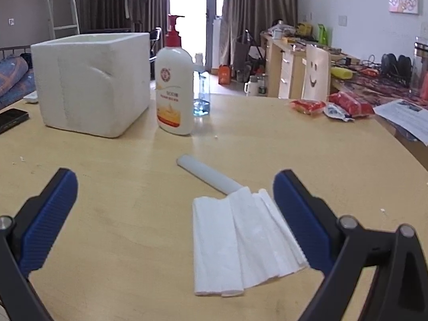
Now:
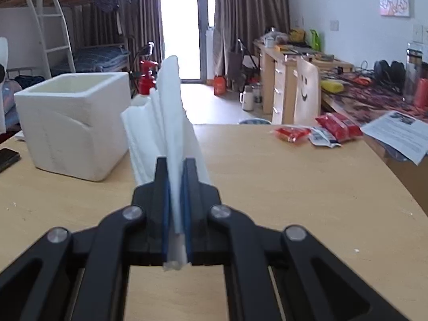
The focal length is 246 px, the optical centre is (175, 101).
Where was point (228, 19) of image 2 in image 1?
[236, 10]
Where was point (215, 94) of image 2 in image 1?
[220, 83]
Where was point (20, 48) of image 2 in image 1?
[26, 28]
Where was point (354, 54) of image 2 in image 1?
[361, 49]
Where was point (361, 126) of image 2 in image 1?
[372, 106]
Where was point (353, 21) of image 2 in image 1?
[362, 17]
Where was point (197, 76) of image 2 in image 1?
[202, 64]
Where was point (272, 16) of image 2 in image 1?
[280, 10]
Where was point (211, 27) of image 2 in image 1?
[218, 17]
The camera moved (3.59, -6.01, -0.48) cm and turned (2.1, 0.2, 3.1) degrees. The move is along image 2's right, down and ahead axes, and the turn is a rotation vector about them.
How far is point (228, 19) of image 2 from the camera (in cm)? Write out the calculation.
Match in image 1: (236, 10)
Lens distortion: too large to triangulate
Estimated depth ≈ 343.0 cm
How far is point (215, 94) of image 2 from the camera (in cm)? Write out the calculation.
Match in image 1: (220, 83)
Lens distortion: small
Corrected for the turn = (220, 83) rotated by (-2.1, -0.2, -3.1) degrees = (218, 90)
Disparity in y = 90 − 94 = -4 px, too small to triangulate
Estimated depth ≈ 340.2 cm
